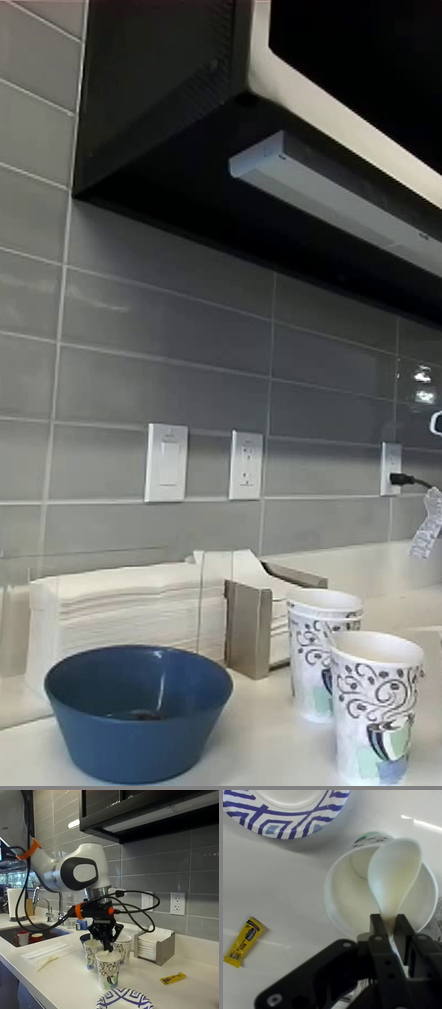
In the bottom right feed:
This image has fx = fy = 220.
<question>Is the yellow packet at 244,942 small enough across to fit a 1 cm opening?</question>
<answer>no</answer>
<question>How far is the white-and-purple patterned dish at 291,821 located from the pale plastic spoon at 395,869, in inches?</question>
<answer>5.4 in</answer>
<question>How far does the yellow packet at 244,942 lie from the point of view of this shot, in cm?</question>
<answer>34.1 cm</answer>
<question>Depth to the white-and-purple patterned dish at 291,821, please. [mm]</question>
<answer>234 mm</answer>
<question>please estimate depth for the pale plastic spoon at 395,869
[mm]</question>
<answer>151 mm</answer>
